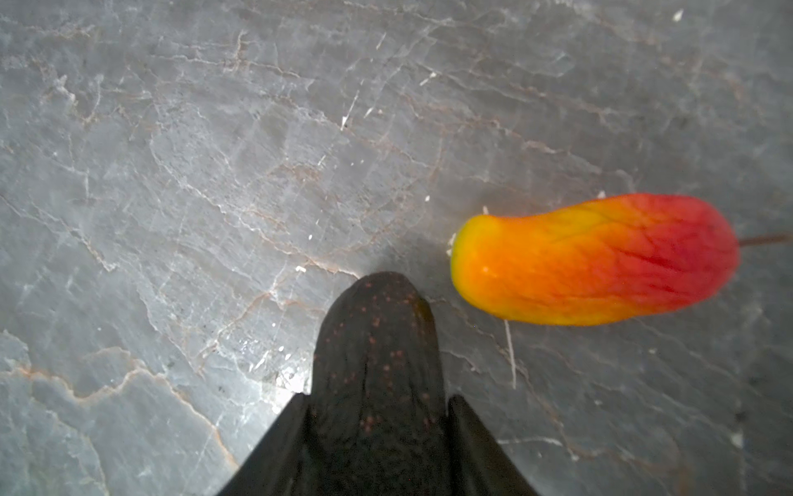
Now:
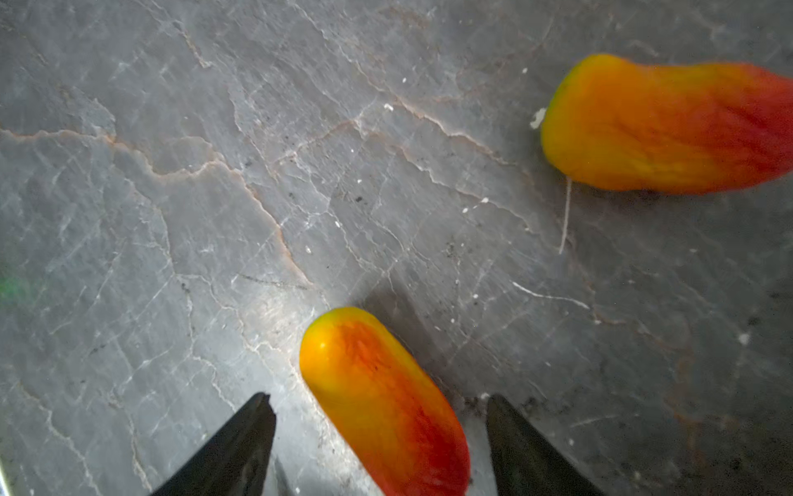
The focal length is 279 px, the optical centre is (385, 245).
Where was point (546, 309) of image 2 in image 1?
[517, 456]
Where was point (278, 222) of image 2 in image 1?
[213, 423]
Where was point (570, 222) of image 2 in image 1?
[516, 351]
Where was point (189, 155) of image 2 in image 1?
[109, 369]
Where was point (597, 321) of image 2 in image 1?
[575, 457]
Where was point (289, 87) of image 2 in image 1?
[197, 271]
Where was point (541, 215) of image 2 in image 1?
[483, 350]
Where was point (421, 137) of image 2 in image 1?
[341, 294]
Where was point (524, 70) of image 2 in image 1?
[427, 198]
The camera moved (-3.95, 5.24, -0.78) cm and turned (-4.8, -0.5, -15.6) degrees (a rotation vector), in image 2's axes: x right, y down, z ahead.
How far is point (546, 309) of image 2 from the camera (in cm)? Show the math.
In image 1: (517, 456)
Lens distortion: small, but non-square pixels can throw off triangulation
Depth ≈ 12.2 cm
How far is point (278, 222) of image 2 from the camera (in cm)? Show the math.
In image 1: (213, 423)
Lens distortion: small, but non-square pixels can throw off triangulation
Depth ≈ 14.1 cm
